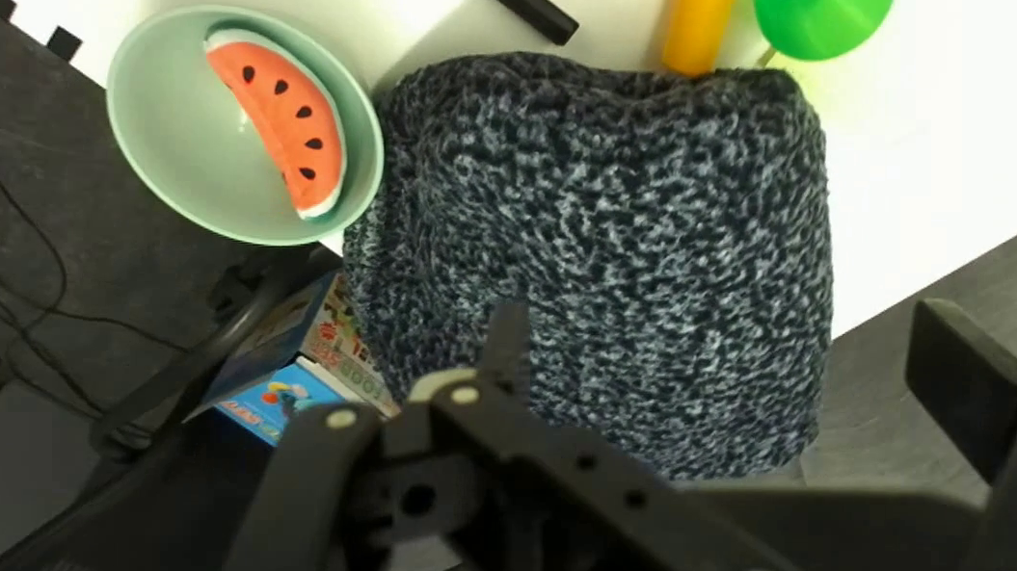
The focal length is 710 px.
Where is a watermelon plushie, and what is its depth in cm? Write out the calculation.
Location: (287, 103)
Opposite edges: (256, 130), (325, 89)
Span in the image = √((325 − 256)² + (130 − 89)²) = 80 px
Actual span ≈ 5.1 cm
Distance = focal length × actual span ÷ span in the image = 710 × 5.1 ÷ 80 = 45.3 cm
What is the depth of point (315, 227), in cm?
48.6
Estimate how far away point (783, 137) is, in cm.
37.0
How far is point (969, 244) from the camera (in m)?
0.599
